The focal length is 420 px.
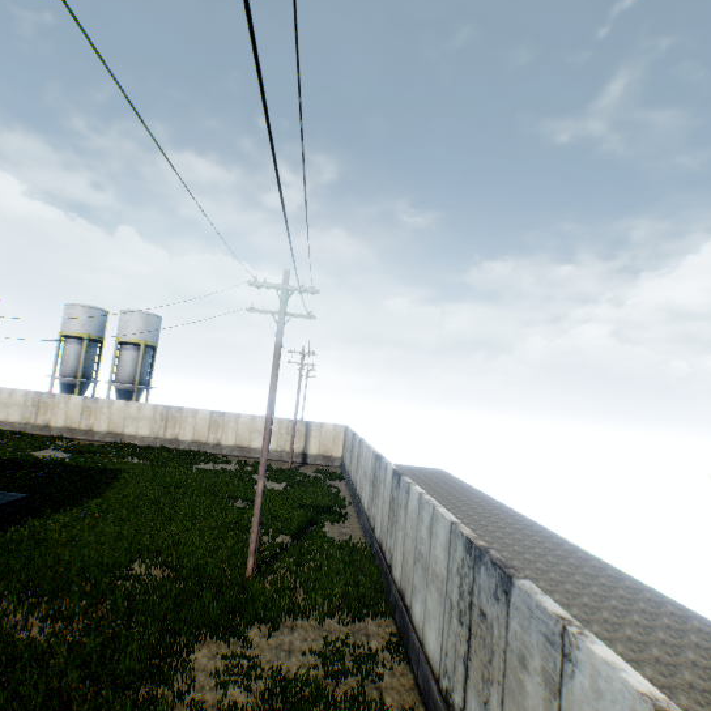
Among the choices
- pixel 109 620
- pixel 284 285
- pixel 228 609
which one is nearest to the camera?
pixel 109 620

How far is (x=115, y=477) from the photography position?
22.4 meters

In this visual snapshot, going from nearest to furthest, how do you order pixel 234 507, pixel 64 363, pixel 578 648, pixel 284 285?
pixel 578 648 → pixel 284 285 → pixel 234 507 → pixel 64 363

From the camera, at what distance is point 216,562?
13.1 metres

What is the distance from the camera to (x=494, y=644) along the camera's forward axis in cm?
593

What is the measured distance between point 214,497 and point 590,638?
1941 cm

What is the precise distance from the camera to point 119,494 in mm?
18765

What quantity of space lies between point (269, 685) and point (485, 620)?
5043mm

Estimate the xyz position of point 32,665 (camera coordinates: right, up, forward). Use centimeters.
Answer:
(-613, -590, 749)

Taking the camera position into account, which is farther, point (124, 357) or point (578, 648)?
point (124, 357)

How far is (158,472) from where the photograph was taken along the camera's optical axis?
963 inches

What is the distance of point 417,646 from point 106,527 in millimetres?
12120

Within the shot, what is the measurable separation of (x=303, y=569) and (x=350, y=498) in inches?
488

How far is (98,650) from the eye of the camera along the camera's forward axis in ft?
25.9

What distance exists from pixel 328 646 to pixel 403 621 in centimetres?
196

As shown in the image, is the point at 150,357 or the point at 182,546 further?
the point at 150,357

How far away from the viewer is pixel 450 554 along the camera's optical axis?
8023 mm

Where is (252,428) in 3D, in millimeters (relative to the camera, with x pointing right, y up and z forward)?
(-9116, -6501, 36155)

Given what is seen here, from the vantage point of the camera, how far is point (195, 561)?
12807 millimetres

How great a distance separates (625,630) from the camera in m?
13.0

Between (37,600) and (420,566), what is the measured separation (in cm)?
946

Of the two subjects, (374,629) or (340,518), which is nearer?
(374,629)

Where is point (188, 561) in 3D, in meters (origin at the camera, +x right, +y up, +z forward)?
(-5.27, -6.52, 12.78)
